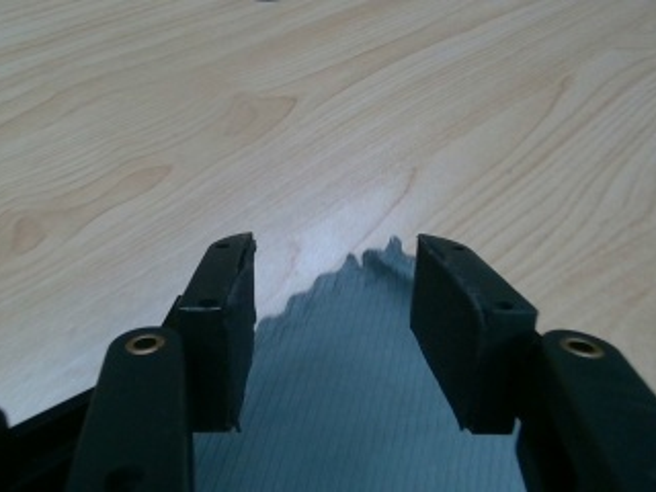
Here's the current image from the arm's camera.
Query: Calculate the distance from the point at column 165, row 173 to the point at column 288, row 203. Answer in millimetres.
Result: 52 mm
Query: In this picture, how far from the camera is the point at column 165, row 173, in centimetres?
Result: 17.6 cm
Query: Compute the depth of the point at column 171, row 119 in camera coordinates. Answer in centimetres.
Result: 19.0 cm
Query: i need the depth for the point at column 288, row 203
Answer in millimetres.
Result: 177 mm
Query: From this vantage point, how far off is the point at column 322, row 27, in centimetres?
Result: 23.6 cm
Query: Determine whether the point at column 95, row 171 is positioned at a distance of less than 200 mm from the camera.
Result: Yes
